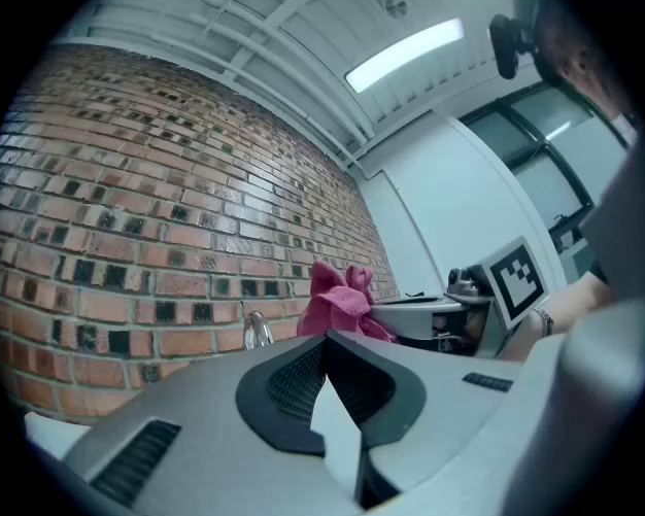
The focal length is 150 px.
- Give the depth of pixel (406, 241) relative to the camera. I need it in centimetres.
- 139.3 centimetres
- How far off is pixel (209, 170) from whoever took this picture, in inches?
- 15.9 inches
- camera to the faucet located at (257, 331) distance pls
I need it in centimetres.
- 19.3 centimetres
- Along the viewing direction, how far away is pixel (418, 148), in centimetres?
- 137.9 centimetres
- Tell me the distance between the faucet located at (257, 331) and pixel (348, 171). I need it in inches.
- 83.5 inches
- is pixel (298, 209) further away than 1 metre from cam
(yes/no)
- no
